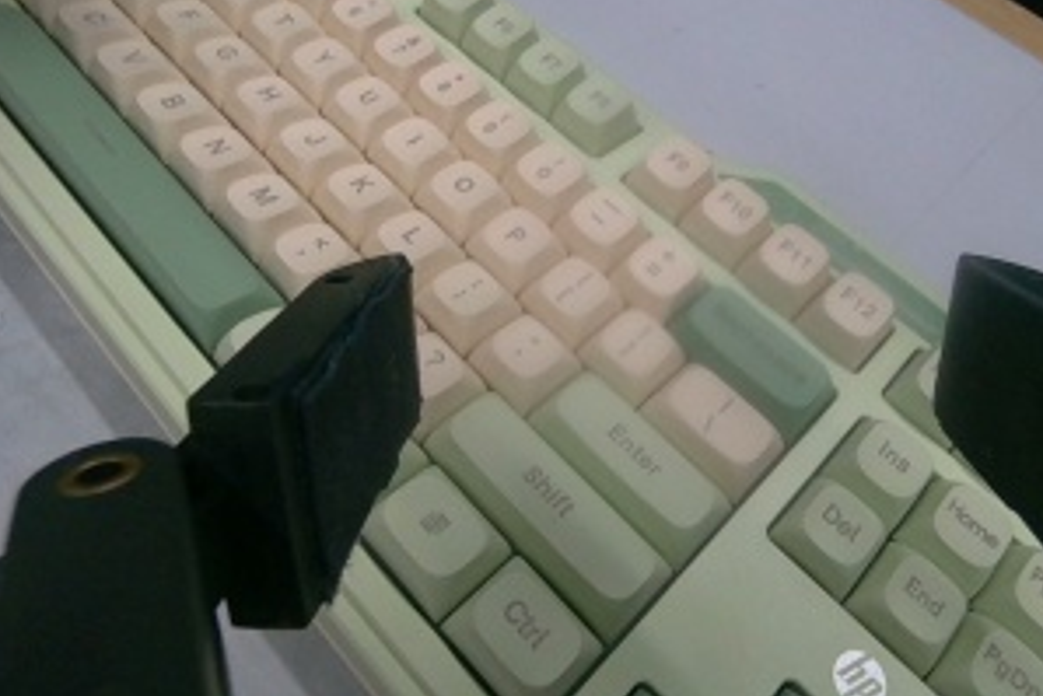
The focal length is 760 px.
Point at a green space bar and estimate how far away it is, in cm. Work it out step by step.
Position in the image: (173, 243)
Edge pixels: (77, 195), (141, 141)
Span in pixels = √((141 − 77)² + (195 − 141)²) = 84 px
True span ≈ 1.8 cm
Depth = focal length × true span ÷ span in pixels = 760 × 1.8 ÷ 84 = 16.3 cm
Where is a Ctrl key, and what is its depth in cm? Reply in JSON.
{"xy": [523, 638], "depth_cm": 12.5}
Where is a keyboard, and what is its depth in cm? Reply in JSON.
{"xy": [246, 99], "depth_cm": 18.5}
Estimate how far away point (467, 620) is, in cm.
12.7
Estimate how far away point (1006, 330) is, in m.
0.09
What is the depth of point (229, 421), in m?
0.06
